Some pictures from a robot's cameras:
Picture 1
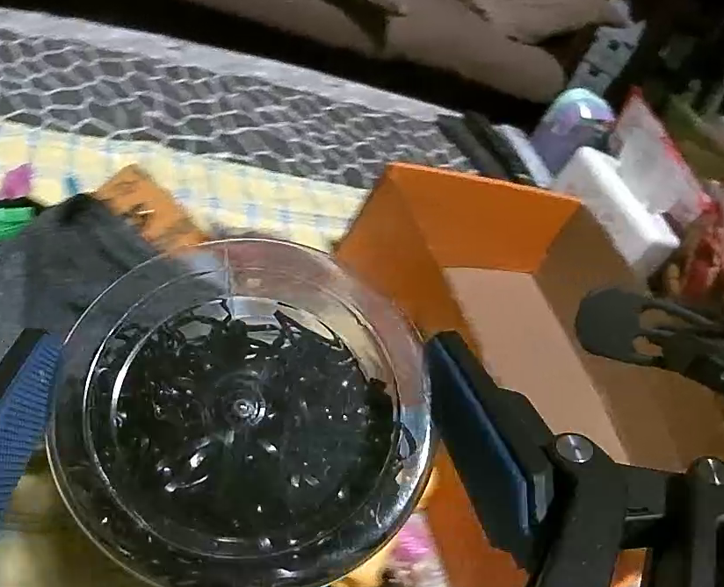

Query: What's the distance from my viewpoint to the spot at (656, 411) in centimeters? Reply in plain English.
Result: Around 41.8 cm.
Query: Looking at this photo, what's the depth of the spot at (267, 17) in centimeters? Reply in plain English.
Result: About 91.9 cm.
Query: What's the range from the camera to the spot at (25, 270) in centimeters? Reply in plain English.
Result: I'd say 19.0 cm.
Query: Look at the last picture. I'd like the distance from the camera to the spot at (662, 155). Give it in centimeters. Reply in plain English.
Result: 59.6 cm from the camera.
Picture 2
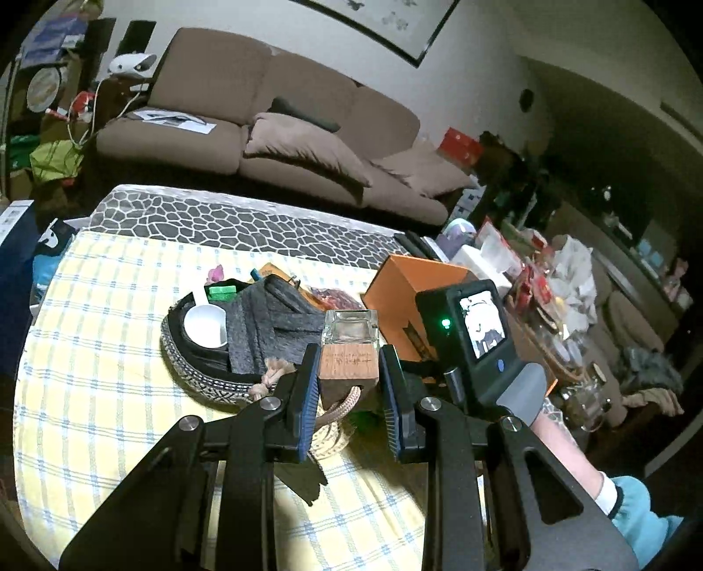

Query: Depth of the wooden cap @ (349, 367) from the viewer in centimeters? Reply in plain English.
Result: About 10.3 cm from the camera.
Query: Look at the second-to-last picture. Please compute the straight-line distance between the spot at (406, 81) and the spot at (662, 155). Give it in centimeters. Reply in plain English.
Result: About 75.4 cm apart.
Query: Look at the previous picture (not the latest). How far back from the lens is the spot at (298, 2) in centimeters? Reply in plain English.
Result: 91.9 cm or so.
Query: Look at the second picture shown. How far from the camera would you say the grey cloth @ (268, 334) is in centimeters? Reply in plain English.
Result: Looks like 21.2 cm.
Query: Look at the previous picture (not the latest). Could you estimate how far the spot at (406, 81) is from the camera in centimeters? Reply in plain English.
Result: Depth: 121.2 cm.
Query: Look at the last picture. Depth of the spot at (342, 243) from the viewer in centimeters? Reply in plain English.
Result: Maybe 58.1 cm.
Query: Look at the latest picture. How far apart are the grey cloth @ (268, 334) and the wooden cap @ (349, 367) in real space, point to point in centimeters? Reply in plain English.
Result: Straight line: 12.7 cm.
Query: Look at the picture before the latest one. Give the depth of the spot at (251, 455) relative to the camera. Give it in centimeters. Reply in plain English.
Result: The spot at (251, 455) sits about 9.1 cm away.
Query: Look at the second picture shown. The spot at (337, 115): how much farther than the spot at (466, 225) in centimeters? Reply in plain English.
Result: The spot at (337, 115) is 59.9 cm farther back.
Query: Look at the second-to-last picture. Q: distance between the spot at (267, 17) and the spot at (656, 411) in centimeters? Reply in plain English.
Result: Estimated: 91.0 cm.
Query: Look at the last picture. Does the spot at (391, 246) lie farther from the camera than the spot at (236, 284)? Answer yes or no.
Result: yes
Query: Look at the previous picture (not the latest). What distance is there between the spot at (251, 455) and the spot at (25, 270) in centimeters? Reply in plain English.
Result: They're about 15.8 cm apart.
